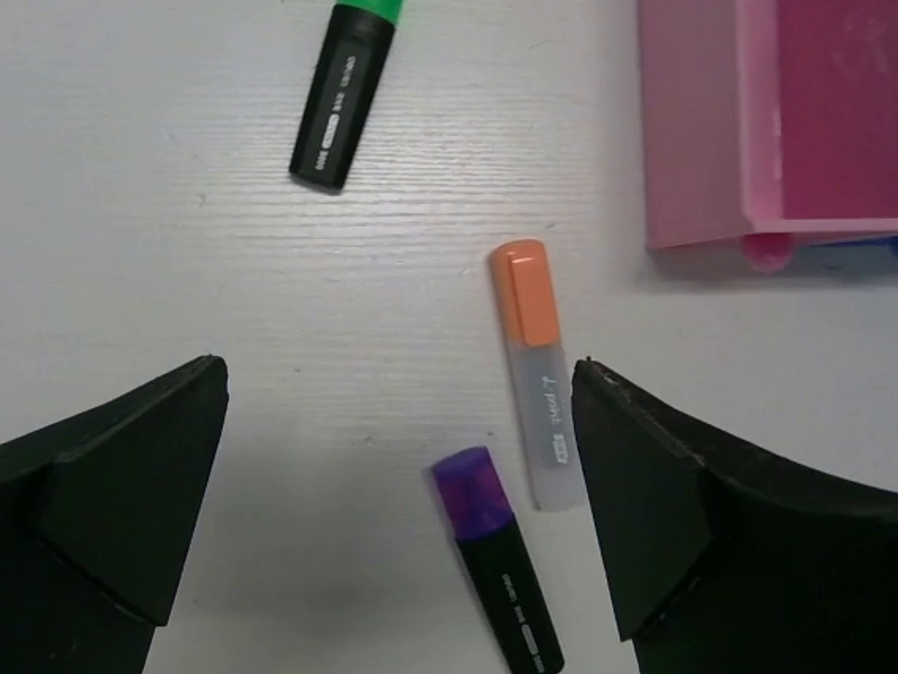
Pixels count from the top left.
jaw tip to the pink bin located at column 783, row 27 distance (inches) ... 10.6
